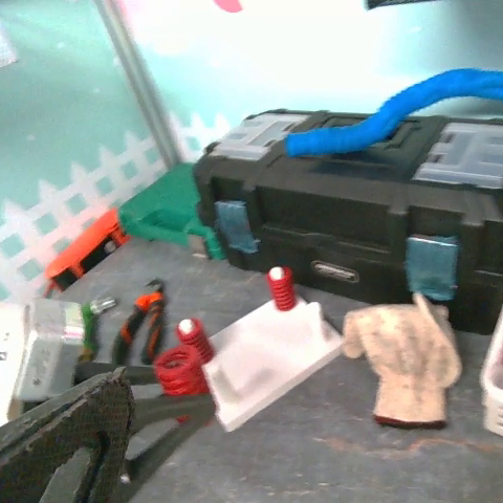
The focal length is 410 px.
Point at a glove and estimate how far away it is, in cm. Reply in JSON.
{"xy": [408, 341], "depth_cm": 40.7}
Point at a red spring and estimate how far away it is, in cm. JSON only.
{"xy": [279, 278], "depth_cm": 48.3}
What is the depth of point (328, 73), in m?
0.561
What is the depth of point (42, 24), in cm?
59.5
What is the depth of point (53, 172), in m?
0.648
